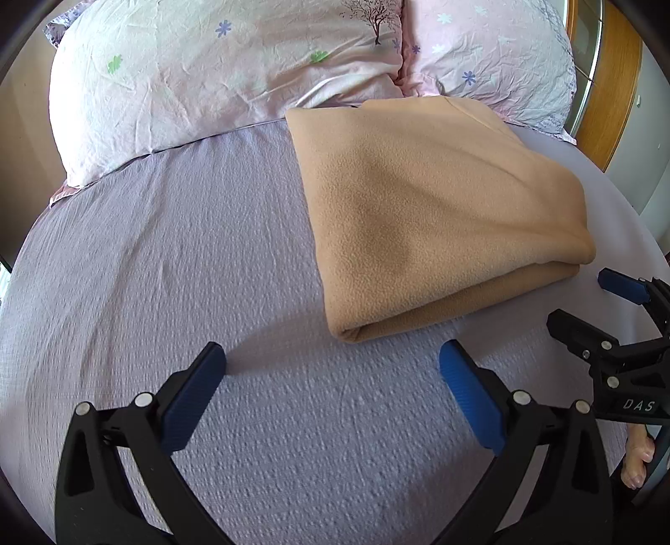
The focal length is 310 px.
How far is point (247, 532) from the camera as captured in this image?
0.265 feet

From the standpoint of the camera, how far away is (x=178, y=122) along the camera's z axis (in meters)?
0.261

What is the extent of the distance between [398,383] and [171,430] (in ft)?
0.299

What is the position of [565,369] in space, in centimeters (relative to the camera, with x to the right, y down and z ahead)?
(12.9, 4.4, 12.1)

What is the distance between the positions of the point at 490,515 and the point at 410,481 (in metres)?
0.068

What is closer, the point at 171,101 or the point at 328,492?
the point at 328,492

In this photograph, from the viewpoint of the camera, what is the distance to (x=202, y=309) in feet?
0.461

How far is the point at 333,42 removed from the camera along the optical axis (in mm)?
251

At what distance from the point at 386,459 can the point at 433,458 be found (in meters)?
0.020

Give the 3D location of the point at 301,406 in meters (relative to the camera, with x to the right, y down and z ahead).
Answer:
(-0.014, 0.048, 0.115)

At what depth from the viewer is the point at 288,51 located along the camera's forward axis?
24.6cm

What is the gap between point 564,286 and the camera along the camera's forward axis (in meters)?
0.146

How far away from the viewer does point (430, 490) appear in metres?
0.093

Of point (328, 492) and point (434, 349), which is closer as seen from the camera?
point (328, 492)

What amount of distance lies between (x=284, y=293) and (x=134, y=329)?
8.7cm

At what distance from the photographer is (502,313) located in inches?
5.19

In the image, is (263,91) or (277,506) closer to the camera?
(277,506)

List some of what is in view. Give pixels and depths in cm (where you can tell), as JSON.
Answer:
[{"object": "lilac bed sheet", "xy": [189, 273], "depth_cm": 15.4}, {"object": "tan fleece garment", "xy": [436, 210]}]
